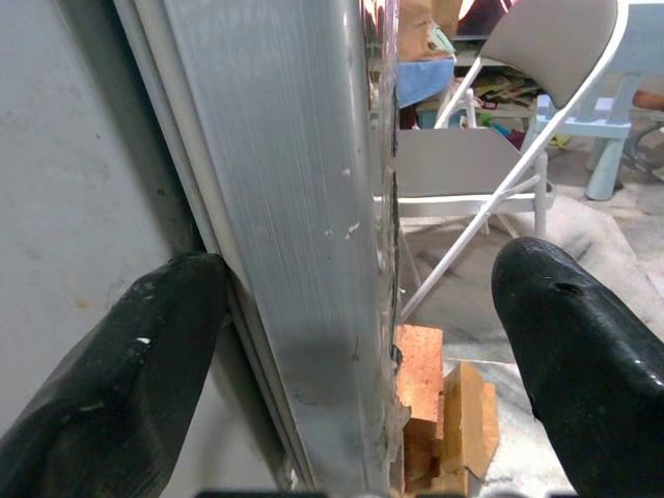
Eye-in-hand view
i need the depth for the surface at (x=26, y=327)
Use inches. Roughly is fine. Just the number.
4

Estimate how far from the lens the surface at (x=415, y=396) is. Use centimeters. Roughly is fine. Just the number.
74

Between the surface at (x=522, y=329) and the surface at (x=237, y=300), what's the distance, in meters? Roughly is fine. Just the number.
0.06

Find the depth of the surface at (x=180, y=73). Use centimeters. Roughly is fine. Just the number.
7

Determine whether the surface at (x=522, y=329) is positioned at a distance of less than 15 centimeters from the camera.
Yes

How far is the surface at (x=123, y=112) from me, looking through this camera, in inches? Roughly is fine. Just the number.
3

